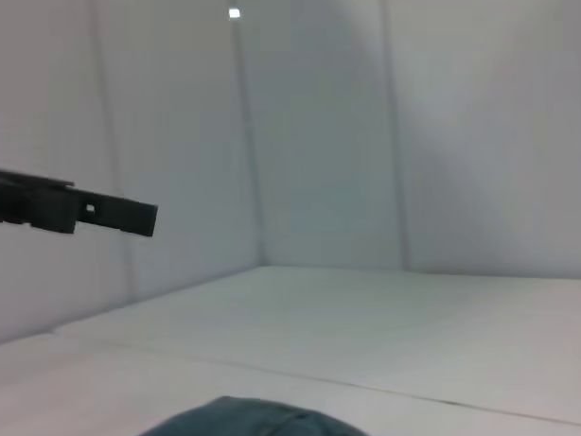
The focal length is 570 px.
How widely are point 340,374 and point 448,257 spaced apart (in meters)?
0.578

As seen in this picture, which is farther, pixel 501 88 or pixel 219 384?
pixel 501 88

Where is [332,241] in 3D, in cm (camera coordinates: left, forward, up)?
(-9.8, 133.4, -5.5)

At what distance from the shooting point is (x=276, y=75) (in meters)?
1.342

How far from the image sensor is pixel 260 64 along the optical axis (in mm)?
1366

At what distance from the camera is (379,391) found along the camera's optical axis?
0.593 meters

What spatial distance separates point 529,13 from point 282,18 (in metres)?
0.545

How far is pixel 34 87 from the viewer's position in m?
1.010

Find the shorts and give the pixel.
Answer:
(262, 420)

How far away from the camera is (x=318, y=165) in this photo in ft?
4.322

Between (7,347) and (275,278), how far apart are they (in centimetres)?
57.0

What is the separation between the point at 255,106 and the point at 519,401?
1.015 meters

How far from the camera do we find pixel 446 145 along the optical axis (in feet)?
3.664

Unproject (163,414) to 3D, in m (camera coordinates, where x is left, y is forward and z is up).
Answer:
(0.130, 0.593, -0.202)

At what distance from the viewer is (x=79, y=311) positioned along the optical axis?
1.095 meters

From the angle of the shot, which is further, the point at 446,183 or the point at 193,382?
the point at 446,183

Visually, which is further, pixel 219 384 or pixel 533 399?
pixel 219 384

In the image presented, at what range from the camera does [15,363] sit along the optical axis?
2.799ft
